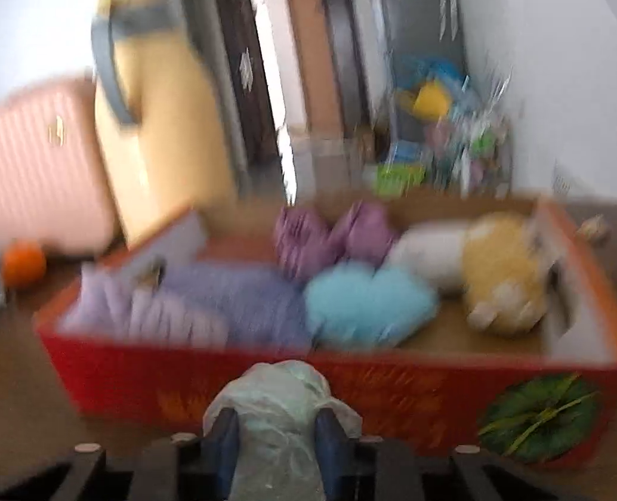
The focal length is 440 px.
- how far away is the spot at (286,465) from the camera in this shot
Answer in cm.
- 12.0 centimeters
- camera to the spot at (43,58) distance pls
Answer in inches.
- 98.0 inches
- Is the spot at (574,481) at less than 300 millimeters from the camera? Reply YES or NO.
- YES
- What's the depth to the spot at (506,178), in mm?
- 1898 millimeters
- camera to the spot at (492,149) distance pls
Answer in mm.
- 1805 millimeters
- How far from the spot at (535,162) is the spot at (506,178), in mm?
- 395 millimeters
